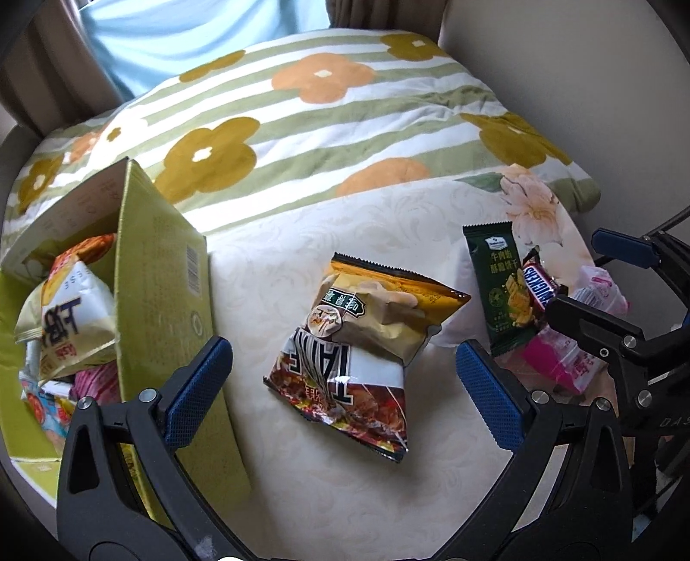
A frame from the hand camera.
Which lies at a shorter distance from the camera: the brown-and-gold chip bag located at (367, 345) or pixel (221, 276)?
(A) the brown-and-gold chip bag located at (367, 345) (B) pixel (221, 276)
A
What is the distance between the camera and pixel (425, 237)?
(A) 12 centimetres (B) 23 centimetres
B
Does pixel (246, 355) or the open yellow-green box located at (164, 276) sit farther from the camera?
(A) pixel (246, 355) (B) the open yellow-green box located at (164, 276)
A
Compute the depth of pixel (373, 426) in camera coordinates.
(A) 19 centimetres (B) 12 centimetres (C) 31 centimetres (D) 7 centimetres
B
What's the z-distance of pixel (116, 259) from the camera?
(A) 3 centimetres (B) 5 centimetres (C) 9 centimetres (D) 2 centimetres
C
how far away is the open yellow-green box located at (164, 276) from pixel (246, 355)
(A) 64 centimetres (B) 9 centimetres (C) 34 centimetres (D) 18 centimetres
B
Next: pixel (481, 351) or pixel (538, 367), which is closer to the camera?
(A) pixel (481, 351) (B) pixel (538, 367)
A
